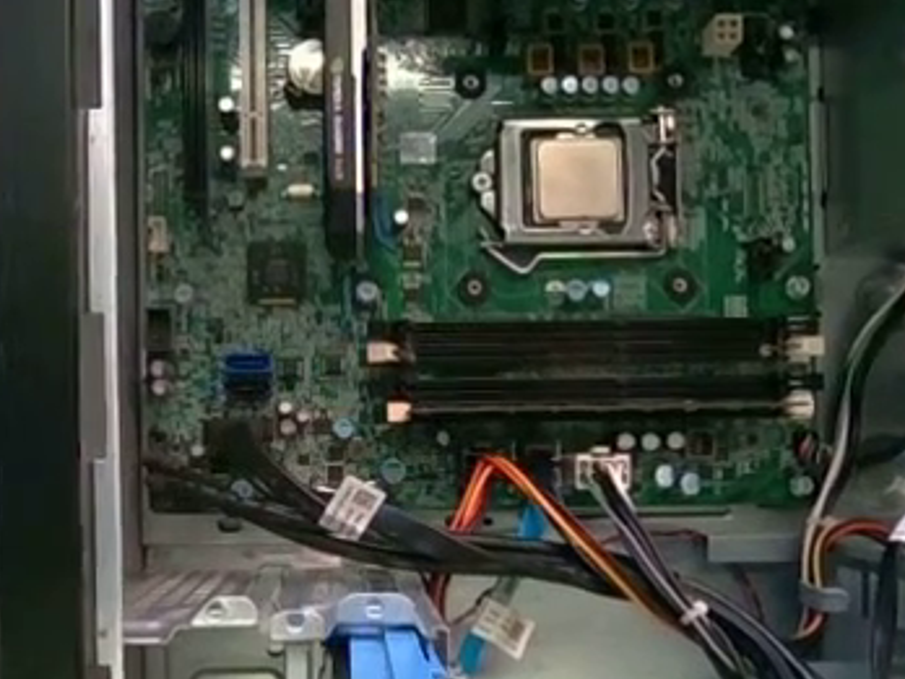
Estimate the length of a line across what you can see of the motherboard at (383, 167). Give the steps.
Real size ≈ 24.2 cm
Edges: (143, 170), (809, 163)
Apparent size = √((809 − 143)² + (170 − 163)²) = 666 px
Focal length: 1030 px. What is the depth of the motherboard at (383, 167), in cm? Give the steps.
Depth = focal length × real size / apparent size = 1030 × 24.2 / 666 = 37.4 cm
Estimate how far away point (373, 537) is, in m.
0.306
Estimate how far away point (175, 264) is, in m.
0.370
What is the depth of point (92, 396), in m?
0.221
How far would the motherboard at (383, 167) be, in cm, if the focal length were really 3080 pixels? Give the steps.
Depth = focal length × real size / apparent size = 3080 × 24.2 / 666 = 111.9 cm
